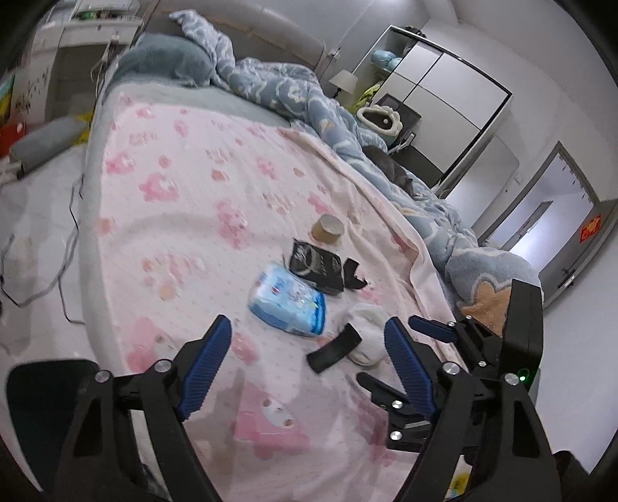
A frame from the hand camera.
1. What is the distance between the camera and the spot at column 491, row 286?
It's roughly 11.0 in from the lens.
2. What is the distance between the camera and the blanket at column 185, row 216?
It's roughly 9.1 in from the lens.
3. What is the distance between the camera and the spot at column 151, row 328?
It's roughly 5.9 in from the lens.
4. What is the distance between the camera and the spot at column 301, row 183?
It's roughly 17.4 in from the lens.
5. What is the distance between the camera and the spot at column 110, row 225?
It's roughly 7.0 in from the lens.
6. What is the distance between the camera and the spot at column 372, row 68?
It's roughly 79.1 in from the lens.
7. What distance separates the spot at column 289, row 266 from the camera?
About 9.7 in from the camera.
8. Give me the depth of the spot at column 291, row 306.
It's 8.2 in away.
